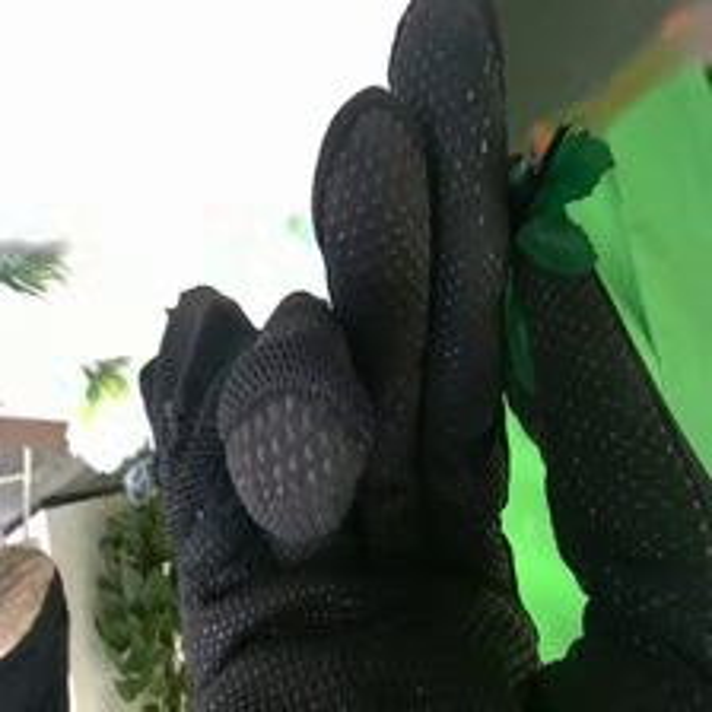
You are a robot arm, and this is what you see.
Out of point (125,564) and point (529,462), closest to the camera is point (529,462).
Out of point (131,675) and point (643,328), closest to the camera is point (643,328).
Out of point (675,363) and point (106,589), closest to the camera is point (675,363).
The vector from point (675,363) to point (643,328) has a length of 0.11 m.
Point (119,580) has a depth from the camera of 2.57 m.
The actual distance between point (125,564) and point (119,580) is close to 0.16 m.
